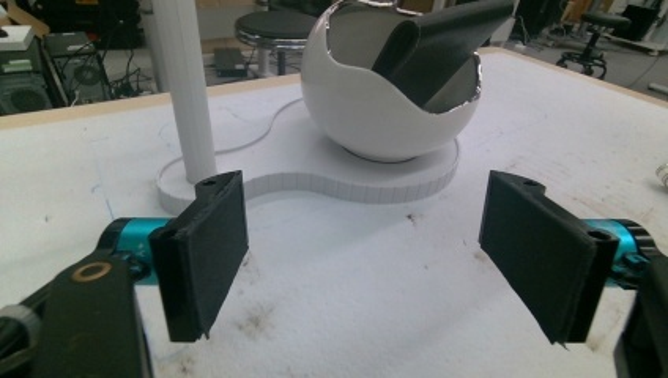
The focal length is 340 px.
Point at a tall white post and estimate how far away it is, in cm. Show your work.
Position in the image: (180, 60)
Edges: (170, 92), (206, 87)
Apparent size = √((206 − 170)² + (92 − 87)²) = 36 px
Physical size ≈ 2.0 cm
Depth = focal length × physical size ÷ apparent size = 340 × 2.0 ÷ 36 = 18.9 cm
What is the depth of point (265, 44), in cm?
106.4
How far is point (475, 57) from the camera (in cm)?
26.4
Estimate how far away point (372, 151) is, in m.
0.25
